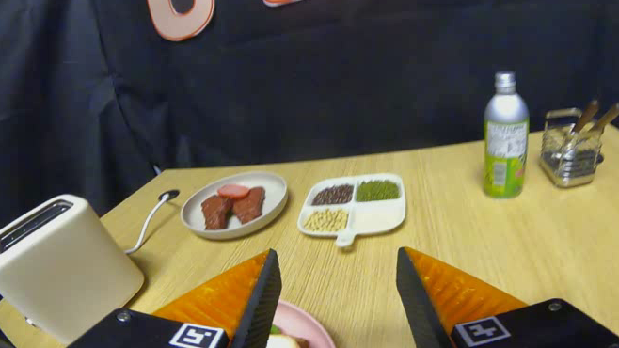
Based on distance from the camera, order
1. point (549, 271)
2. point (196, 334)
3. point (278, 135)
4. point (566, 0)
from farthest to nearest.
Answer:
point (278, 135), point (566, 0), point (549, 271), point (196, 334)

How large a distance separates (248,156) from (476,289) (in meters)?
0.876

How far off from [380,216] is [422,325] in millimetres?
338

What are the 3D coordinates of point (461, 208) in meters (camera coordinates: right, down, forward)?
(0.214, 0.063, 0.403)

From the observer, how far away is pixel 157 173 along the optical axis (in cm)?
107.1

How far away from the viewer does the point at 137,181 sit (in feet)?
3.372

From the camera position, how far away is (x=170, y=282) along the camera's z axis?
394 millimetres

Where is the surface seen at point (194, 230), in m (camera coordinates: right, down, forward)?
(-0.192, 0.114, 0.485)

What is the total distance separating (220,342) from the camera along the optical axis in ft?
0.240

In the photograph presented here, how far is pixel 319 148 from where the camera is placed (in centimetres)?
80.6

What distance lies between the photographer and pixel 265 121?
82.7cm

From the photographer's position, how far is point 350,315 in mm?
292

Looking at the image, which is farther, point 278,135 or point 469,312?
point 278,135

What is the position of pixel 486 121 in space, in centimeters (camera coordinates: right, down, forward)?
(23.6, -7.3, 35.8)

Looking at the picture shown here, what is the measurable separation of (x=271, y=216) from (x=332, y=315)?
0.740 feet

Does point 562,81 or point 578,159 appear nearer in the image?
point 578,159

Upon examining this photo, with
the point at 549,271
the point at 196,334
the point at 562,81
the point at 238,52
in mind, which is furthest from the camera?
the point at 238,52

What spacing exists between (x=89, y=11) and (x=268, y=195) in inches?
41.94

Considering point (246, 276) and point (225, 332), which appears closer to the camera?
point (225, 332)

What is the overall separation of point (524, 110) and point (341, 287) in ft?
1.118

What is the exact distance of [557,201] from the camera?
33.2 centimetres

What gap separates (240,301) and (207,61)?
839mm

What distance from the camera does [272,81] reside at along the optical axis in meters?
0.744
